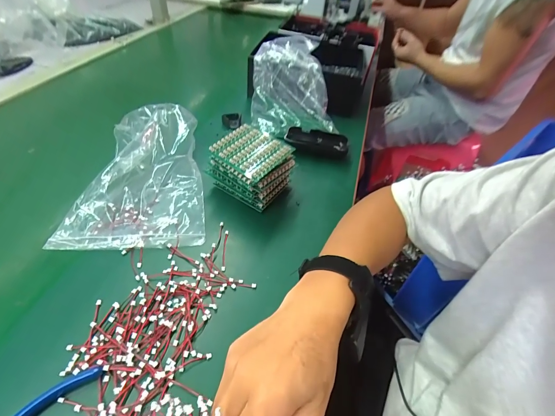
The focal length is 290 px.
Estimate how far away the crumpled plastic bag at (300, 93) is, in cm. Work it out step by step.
Opposite edges: (282, 37), (282, 138)
Real size: about 19.6 cm
Size in pixels = 138 - 37 = 101 px
Depth = focal length * real size / size in pixels = 290 * 19.6 / 101 = 56.3 cm
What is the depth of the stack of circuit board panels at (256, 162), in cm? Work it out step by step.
Opposite edges: (211, 145), (285, 187)
Real size: about 12.1 cm
Size in pixels = sqrt((285 - 211)^2 + (187 - 145)^2) = 85 px
Depth = focal length * real size / size in pixels = 290 * 12.1 / 85 = 41.3 cm
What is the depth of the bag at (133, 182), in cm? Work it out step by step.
Opposite edges: (46, 241), (204, 241)
Real size: about 21.7 cm
Size in pixels = 204 - 46 = 158 px
Depth = focal length * real size / size in pixels = 290 * 21.7 / 158 = 39.8 cm
